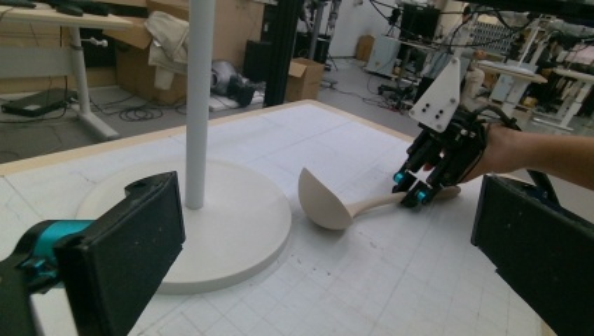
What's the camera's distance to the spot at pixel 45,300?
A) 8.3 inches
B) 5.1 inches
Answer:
A
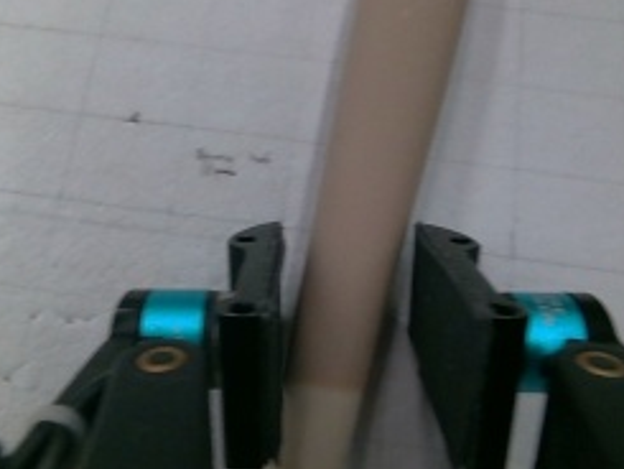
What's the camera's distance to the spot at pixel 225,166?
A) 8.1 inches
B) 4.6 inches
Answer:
B
